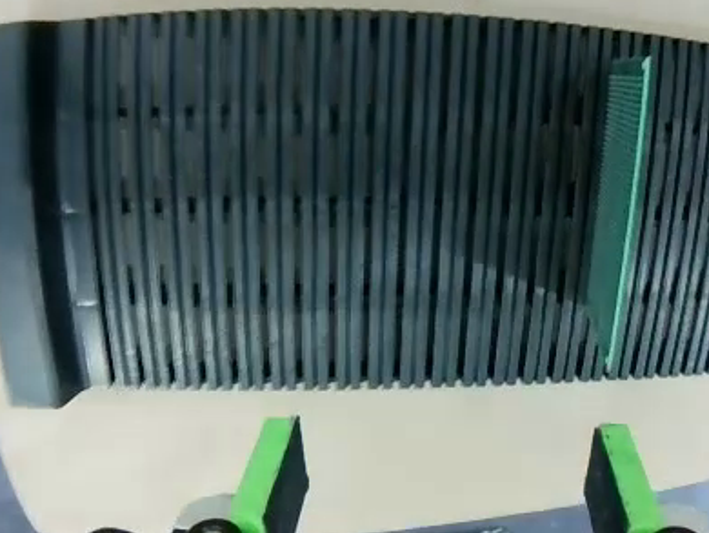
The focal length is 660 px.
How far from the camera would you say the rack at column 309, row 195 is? 288 mm.
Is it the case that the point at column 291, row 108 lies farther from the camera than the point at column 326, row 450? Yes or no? No.
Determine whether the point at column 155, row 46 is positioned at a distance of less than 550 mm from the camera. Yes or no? Yes.
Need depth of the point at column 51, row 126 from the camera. 268 mm.
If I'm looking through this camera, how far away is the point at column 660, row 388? 348 mm.
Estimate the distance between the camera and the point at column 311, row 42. 268 mm.
